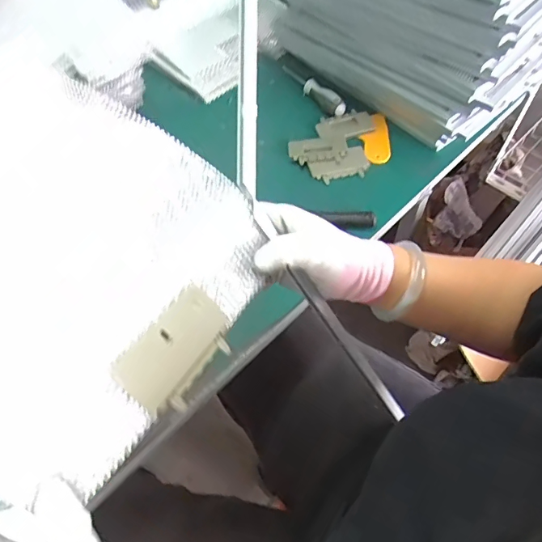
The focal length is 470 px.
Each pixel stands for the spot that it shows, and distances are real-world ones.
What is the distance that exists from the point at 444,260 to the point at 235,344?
12.75 inches

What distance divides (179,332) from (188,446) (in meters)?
0.852

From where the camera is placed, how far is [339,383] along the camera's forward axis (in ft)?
2.004

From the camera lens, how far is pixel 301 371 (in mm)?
631

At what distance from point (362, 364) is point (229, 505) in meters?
0.312

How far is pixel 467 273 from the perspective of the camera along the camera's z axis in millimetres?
427

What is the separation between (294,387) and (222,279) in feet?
1.098

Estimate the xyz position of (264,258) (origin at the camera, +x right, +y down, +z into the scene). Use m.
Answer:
(-0.005, -0.010, 0.361)

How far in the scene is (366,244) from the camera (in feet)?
1.344

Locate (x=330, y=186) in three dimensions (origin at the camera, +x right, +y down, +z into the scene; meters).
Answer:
(0.084, -0.120, 0.663)

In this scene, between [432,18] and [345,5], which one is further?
[345,5]

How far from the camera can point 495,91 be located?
0.568 metres

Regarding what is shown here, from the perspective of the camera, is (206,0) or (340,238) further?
(206,0)

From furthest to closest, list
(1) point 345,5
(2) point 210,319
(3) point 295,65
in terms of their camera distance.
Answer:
(3) point 295,65 > (1) point 345,5 > (2) point 210,319

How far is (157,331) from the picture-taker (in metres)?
0.315

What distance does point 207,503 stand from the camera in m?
0.635

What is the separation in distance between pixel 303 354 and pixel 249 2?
41.3cm

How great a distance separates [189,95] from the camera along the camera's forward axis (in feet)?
2.555

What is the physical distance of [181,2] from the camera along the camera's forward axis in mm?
1034

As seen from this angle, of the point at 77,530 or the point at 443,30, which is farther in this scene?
the point at 443,30

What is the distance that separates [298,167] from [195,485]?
0.836 meters

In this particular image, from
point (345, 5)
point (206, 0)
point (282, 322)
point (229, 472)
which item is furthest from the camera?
point (229, 472)

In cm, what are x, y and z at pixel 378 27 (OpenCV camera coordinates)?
(13.6, -30.7, 58.6)
